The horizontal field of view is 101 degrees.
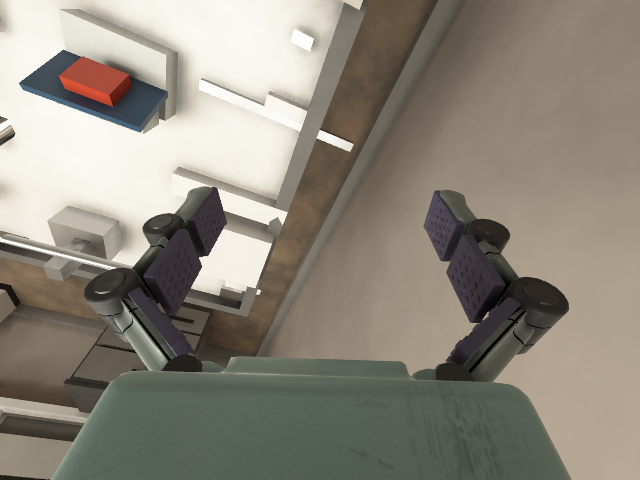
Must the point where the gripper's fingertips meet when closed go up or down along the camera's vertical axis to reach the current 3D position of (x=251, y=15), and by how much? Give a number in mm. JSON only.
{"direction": "up", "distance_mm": 312}

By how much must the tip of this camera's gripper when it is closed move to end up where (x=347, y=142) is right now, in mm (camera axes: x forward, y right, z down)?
(356, 49, -164)

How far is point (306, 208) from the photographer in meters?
1.654

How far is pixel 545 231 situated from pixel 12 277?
3398 millimetres

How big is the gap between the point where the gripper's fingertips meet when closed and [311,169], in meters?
1.398

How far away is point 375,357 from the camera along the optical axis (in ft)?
2.552

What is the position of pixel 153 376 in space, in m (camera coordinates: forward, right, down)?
(0.049, -0.031, 0.025)

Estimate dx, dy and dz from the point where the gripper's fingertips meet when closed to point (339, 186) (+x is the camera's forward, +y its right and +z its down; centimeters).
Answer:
(139.4, 11.0, -29.0)

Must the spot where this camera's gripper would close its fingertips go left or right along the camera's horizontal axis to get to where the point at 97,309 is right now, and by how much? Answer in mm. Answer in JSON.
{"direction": "left", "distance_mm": 70}

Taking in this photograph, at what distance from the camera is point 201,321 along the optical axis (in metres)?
2.242

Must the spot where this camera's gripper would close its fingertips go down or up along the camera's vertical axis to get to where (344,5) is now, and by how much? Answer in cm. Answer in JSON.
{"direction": "up", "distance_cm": 29.8}

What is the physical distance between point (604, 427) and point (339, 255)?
1.131 m

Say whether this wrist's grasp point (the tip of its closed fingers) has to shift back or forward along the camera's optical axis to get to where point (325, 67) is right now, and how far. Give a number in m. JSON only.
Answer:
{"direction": "forward", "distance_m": 0.266}

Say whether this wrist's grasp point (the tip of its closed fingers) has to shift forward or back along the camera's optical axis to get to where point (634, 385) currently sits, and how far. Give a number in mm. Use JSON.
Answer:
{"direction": "forward", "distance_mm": 147}

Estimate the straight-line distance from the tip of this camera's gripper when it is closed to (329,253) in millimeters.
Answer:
1462

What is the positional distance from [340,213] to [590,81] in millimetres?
1189

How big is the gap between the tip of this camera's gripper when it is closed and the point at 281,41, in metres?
0.400

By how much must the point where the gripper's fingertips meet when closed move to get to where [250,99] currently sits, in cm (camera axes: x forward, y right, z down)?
(32.0, -12.2, -22.4)

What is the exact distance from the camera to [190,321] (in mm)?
2188

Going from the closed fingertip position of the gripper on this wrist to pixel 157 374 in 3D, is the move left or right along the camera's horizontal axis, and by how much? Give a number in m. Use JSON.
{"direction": "left", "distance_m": 0.033}
